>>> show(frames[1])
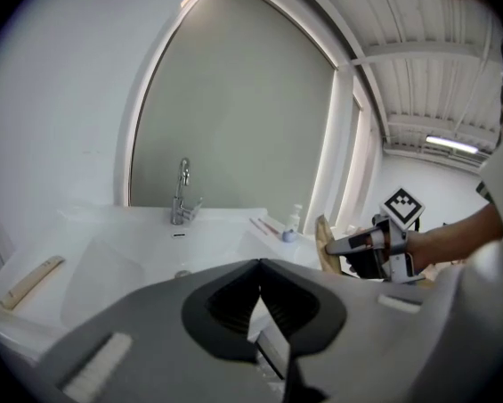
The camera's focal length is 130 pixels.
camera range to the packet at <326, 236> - 9.6 inches
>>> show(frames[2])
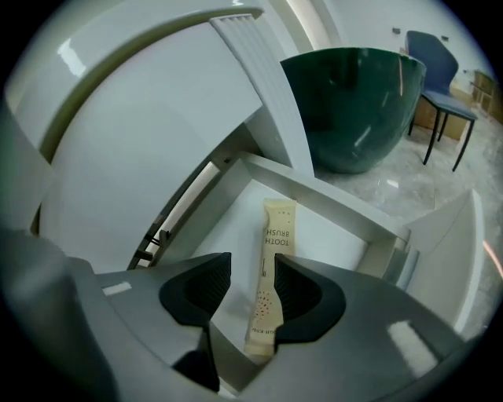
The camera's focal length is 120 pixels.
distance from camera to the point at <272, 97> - 3.9 inches
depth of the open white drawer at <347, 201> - 4.0 inches
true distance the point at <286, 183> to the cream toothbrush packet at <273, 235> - 2.7 inches
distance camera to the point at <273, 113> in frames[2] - 4.2 inches
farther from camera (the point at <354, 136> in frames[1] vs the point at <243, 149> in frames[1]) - The point at <354, 136> in frames[1]
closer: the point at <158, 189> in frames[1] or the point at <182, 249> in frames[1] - The point at <182, 249> in frames[1]
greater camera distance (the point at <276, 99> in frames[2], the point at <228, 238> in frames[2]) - The point at <228, 238> in frames[2]
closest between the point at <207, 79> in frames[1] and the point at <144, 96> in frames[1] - The point at <144, 96> in frames[1]
